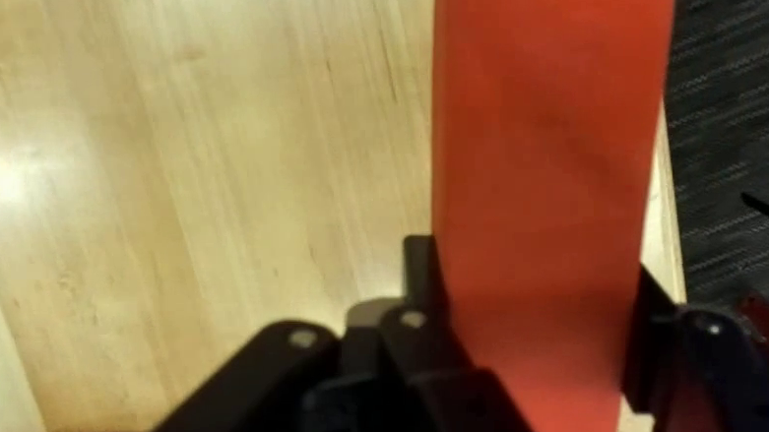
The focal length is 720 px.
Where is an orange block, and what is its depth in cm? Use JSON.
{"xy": [552, 28], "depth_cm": 12.0}
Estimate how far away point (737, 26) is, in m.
1.21
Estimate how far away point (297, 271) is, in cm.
27.8
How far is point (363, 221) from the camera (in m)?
0.27
